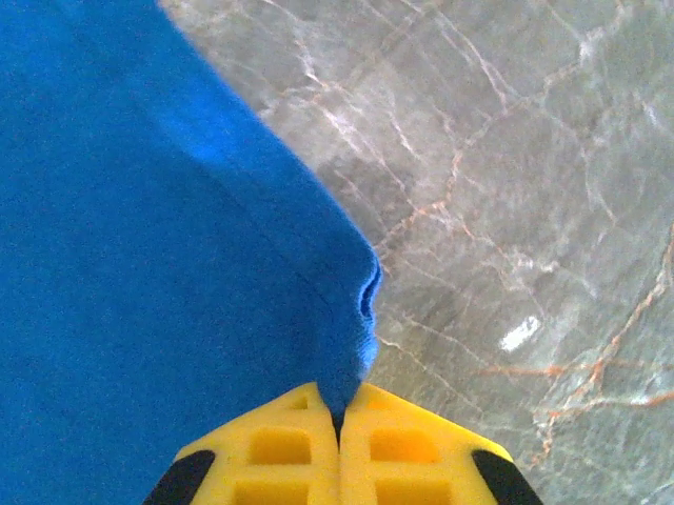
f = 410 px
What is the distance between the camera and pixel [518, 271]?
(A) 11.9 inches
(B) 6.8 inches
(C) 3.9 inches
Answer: (C)
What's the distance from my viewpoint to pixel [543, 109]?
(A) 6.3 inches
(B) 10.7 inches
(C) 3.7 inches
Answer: (C)
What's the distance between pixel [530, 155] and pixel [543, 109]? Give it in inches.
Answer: 0.4 inches
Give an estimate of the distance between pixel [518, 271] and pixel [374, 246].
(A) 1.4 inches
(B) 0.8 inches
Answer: (A)
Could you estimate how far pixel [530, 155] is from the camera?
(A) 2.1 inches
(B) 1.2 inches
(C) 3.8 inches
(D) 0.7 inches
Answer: (C)
